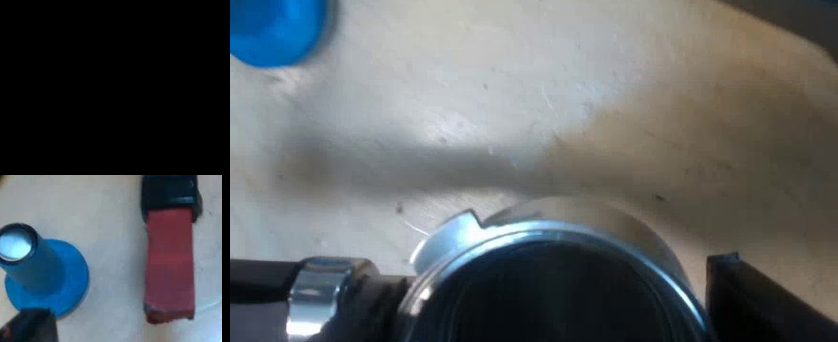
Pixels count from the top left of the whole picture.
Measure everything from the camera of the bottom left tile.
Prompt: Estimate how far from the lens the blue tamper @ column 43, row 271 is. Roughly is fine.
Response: 29cm

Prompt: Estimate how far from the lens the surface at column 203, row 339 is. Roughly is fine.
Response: 31cm

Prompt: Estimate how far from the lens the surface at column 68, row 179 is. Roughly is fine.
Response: 36cm

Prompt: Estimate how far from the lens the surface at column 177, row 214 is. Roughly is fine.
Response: 23cm

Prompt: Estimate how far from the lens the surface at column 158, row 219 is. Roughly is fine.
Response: 23cm

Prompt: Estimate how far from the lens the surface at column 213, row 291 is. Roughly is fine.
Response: 32cm

